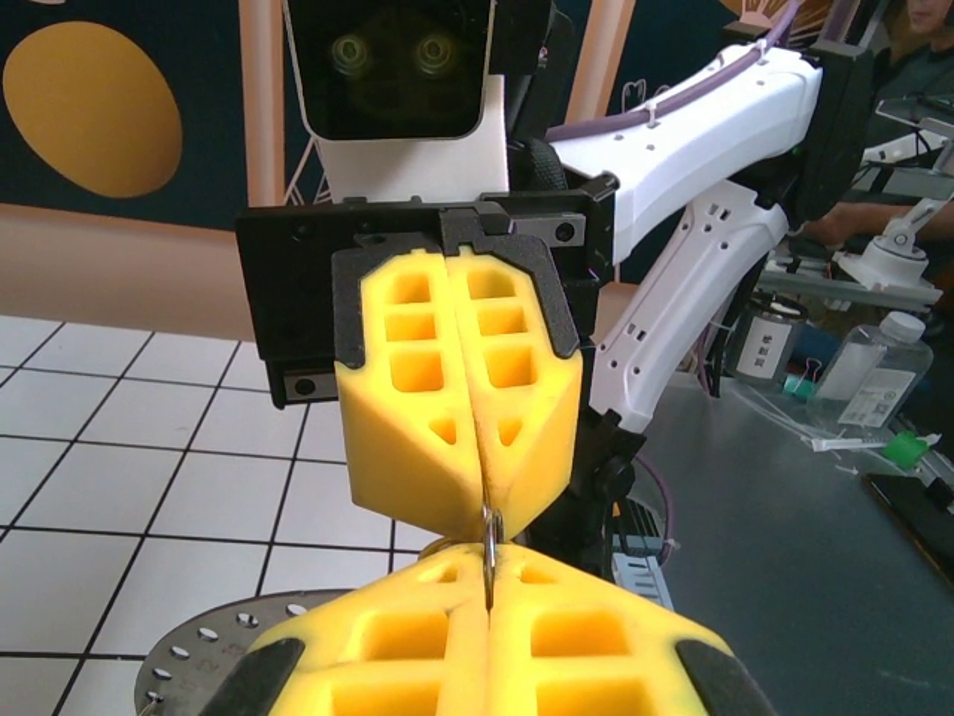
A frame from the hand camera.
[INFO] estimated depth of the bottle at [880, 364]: 70.4 centimetres
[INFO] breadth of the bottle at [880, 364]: 10.8 centimetres
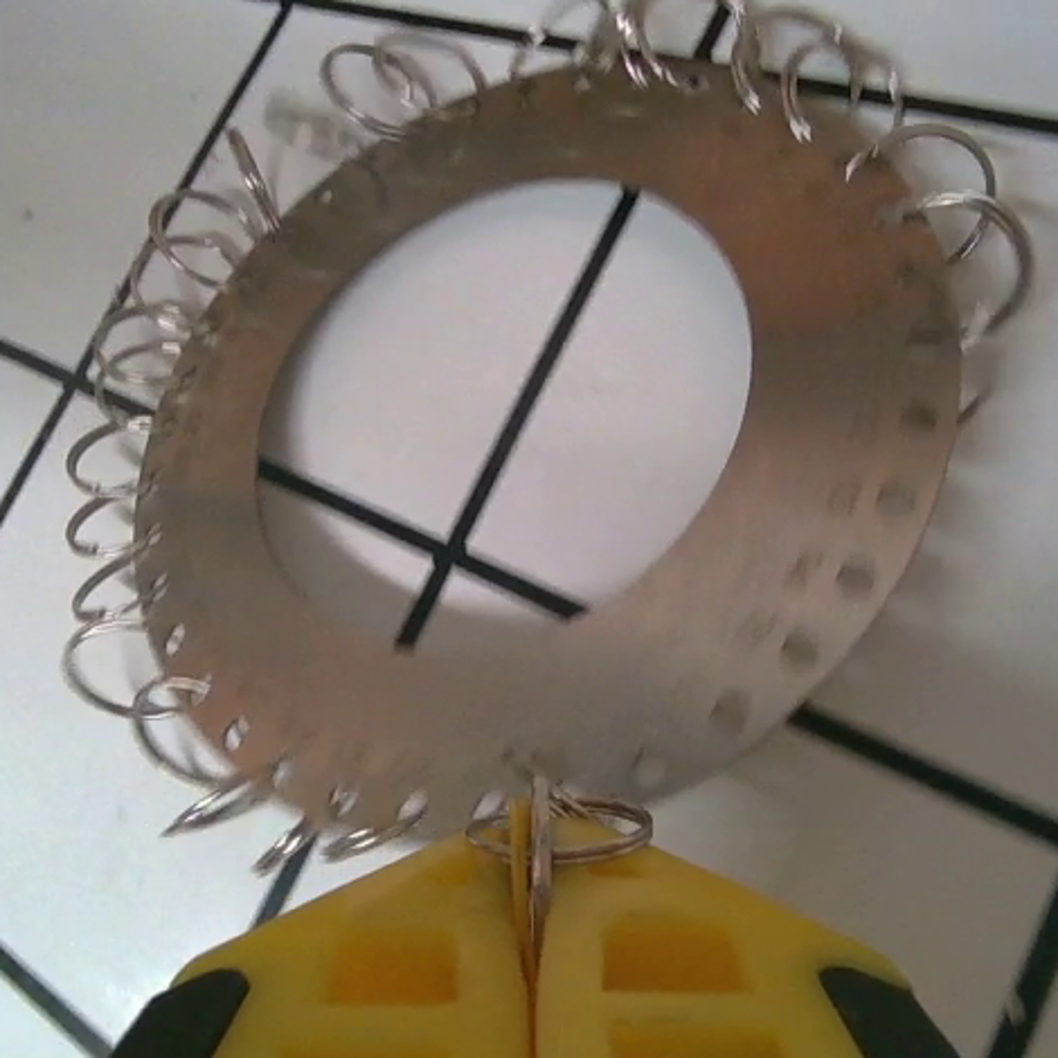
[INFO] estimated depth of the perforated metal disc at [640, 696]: 12.6 centimetres
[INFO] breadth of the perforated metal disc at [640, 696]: 14.2 centimetres
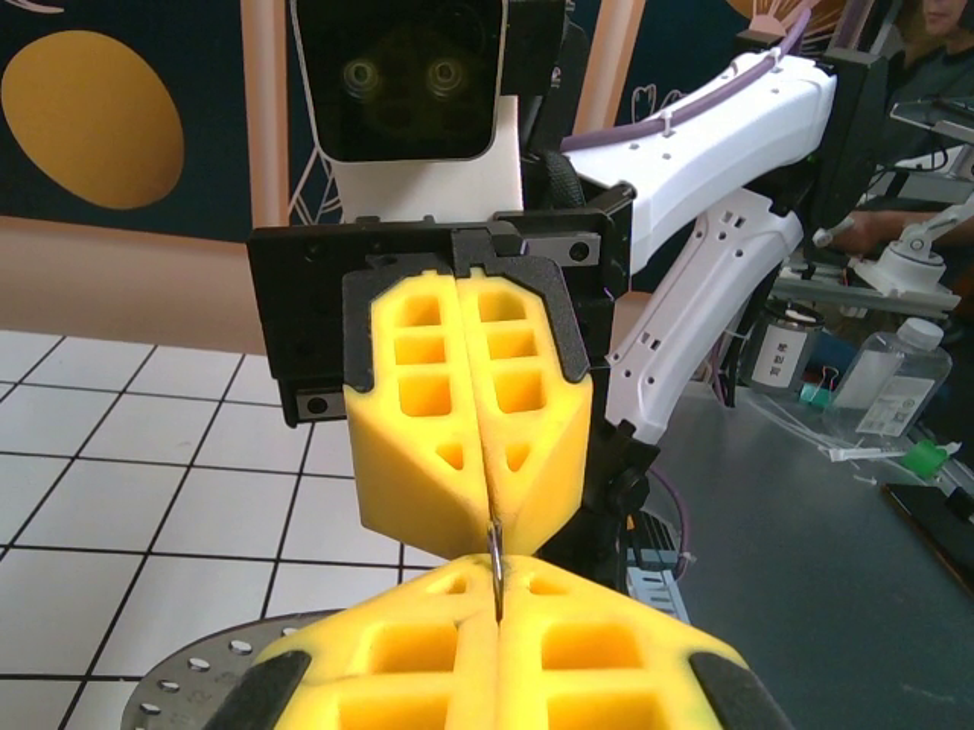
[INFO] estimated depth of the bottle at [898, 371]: 70.4 centimetres
